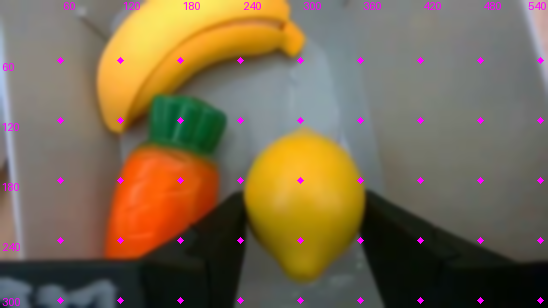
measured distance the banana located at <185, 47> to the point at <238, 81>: 3 centimetres
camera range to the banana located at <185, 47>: 11 centimetres
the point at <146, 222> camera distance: 9 centimetres
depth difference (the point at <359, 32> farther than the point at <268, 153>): 5 centimetres
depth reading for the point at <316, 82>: 14 centimetres
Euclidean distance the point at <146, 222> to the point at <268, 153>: 5 centimetres
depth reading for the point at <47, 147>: 9 centimetres
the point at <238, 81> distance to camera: 14 centimetres
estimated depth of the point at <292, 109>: 14 centimetres
